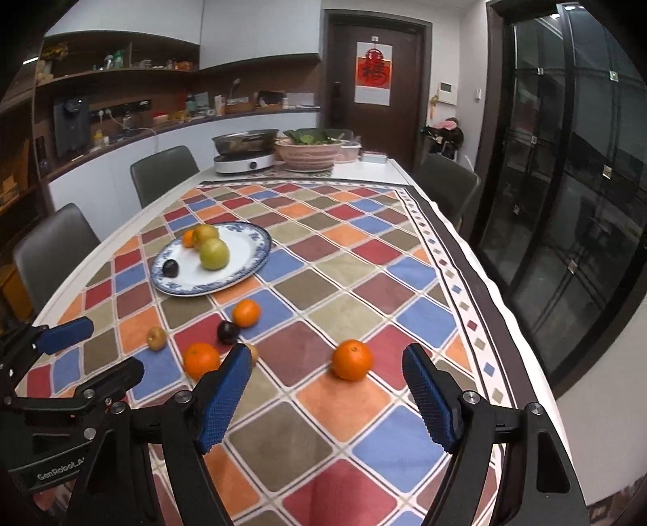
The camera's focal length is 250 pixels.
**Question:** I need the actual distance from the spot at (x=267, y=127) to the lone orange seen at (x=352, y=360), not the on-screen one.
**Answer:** ~2.046 m

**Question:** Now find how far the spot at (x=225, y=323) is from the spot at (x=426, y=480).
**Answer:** Best guess: 0.253 m.

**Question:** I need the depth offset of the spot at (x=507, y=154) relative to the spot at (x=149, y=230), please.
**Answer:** It's 0.793 m deeper.

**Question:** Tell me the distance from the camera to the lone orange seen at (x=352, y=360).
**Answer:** About 0.220 m.

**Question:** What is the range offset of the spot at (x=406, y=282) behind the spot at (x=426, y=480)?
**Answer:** 0.210 m, approximately.

